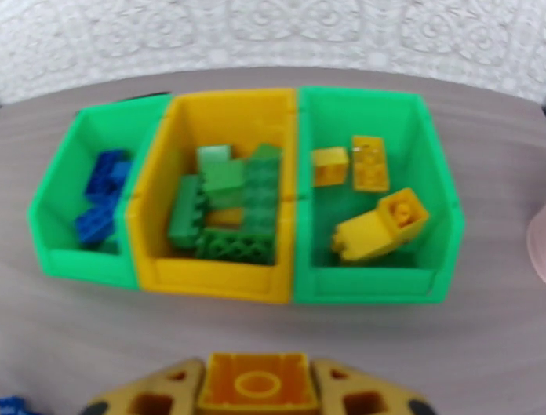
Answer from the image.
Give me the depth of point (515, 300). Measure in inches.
~9.2 inches
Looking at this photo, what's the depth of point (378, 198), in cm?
~30.3 centimeters
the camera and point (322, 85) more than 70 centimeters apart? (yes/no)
No
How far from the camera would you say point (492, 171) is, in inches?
~12.4 inches
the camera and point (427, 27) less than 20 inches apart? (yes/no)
Yes
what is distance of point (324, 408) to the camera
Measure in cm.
~6.2 centimeters
